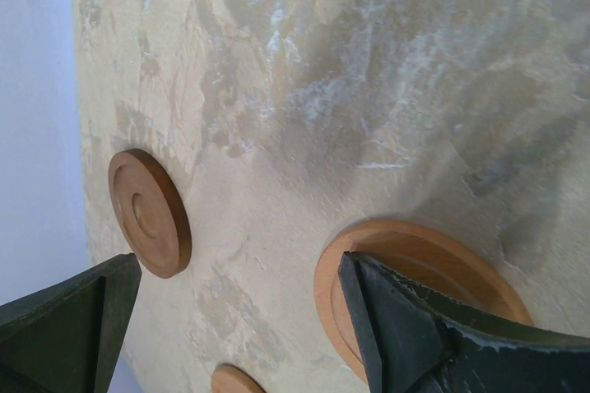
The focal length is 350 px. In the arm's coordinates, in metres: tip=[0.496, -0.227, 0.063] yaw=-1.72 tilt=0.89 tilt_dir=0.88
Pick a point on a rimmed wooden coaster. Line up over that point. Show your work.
Rimmed wooden coaster: pixel (146, 203)
Spot straight below the gripper: (305, 226)
Offset right in the image ≈ -0.152 m
Offset up in the image ≈ -0.035 m (measured in the arm's xy plane; from this camera angle, the point appears above the landing spot)
Image right, in the arm's axes = (cos(yaw), sin(yaw)) = (cos(-1.72), sin(-1.72)) = (-0.149, -0.989)
Image up, in the arm's axes = (-sin(yaw), cos(yaw)) = (0.989, -0.149)
Move = offset right × image right + offset up × image up = -0.152 × (-0.149, -0.989) + (-0.035) × (0.989, -0.149) = (-0.012, 0.156) m
Goal = tip + move = (0.496, -0.227) + (-0.012, 0.156) = (0.484, -0.071) m
Length of the move = √((-0.012)² + 0.156²) = 0.156 m
Lined up already (within 0.02 m)? 0.156 ≥ 0.02, so no
